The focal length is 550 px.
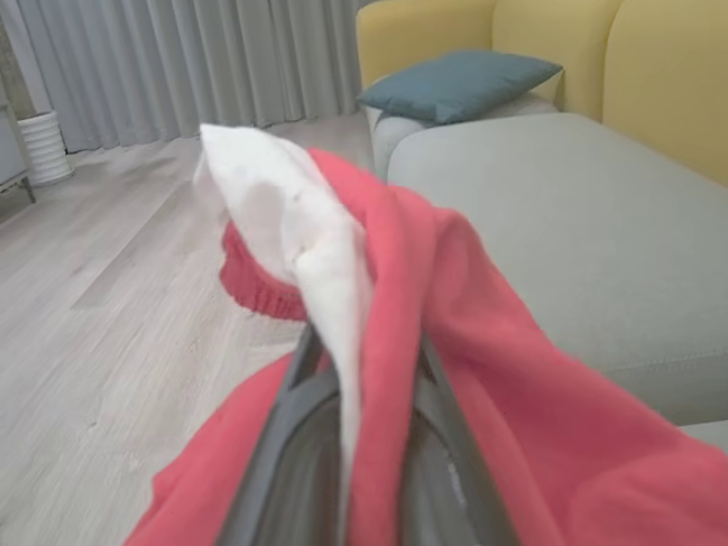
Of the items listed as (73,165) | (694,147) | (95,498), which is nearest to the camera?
(95,498)

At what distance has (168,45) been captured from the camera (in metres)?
3.38

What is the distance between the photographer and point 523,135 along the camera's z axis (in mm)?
1303

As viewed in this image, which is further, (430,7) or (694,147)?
(430,7)

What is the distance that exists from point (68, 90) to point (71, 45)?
28.5 cm

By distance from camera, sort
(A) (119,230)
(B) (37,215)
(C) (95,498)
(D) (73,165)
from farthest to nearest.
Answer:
(D) (73,165) > (B) (37,215) > (A) (119,230) > (C) (95,498)

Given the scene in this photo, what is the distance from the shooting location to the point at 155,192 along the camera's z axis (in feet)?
8.49

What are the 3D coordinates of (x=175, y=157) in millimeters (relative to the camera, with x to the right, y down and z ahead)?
(-1102, -678, 3177)

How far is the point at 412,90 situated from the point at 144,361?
1.08 meters

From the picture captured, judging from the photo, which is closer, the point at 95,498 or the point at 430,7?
the point at 95,498

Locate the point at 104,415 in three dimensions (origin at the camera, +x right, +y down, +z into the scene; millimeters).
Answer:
(-544, 299, 1149)

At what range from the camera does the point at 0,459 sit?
1.07 metres

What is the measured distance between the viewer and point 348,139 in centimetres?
299.8

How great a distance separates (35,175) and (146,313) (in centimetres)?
186.5

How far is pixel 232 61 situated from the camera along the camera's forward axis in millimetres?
3426

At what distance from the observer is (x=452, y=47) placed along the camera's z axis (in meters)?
2.60

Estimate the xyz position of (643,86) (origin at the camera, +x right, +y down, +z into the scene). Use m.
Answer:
(0.657, -0.439, 1.267)

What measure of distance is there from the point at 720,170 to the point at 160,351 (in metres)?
1.27

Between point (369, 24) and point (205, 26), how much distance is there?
1275 mm

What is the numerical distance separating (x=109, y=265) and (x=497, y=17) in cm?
194.2

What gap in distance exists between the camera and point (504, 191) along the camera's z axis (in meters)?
0.98

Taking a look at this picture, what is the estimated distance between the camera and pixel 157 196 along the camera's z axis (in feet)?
8.25

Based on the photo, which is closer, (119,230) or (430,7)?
(119,230)
